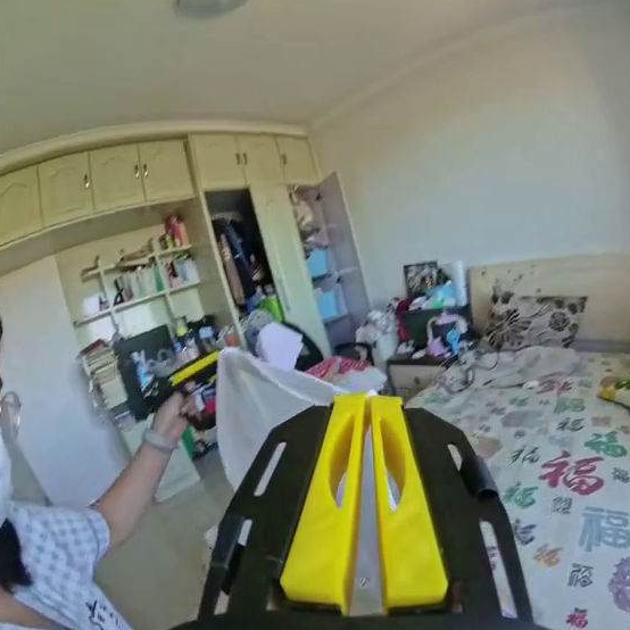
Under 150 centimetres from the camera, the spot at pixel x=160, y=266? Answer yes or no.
no
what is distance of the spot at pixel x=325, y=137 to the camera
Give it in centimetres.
approx. 298.9 centimetres
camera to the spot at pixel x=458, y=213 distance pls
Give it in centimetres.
approx. 216.3 centimetres
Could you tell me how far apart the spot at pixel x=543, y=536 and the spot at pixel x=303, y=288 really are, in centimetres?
approx. 267.8 centimetres
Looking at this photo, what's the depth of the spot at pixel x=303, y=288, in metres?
approx. 2.981 metres
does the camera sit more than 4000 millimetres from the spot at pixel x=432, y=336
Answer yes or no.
no
